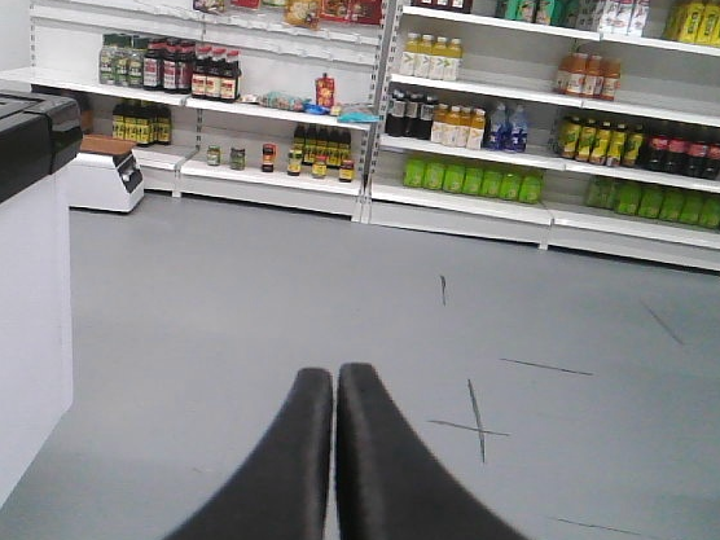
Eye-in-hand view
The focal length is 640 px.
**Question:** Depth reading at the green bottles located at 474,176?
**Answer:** 3.26 m

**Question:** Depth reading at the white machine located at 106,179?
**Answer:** 2.73 m

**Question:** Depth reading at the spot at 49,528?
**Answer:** 1.23 m

